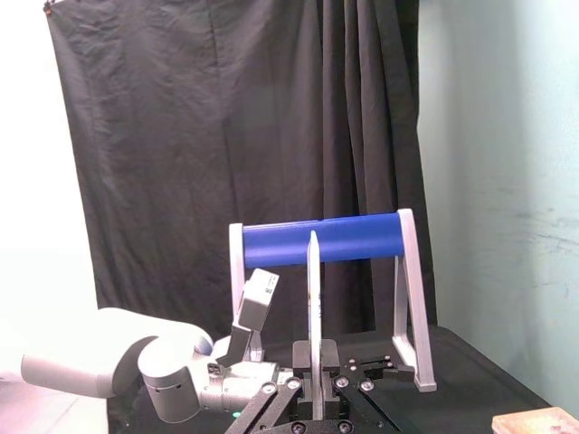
Assess if point x=531, y=205 is at a larger distance from the camera than point x=169, y=106.
a) No
b) Yes
a)

Point x=169, y=106 to point x=531, y=205, how far?
a) 4.0 ft
b) 35.3 ft
c) 17.1 ft
d) 8.3 ft
a)

closer one? point x=320, y=141 / point x=21, y=233
a) point x=21, y=233
b) point x=320, y=141
b)

Which is the closer of the two, point x=339, y=285 or point x=118, y=197?
a) point x=339, y=285
b) point x=118, y=197
a)

Measure how far point x=112, y=170 and point x=320, y=141 are from each other.
a) 1.6 ft
b) 2.9 ft
b)

Depth reading at point x=112, y=170?
a) 3.3 ft
b) 6.8 ft
c) 4.7 ft
c)

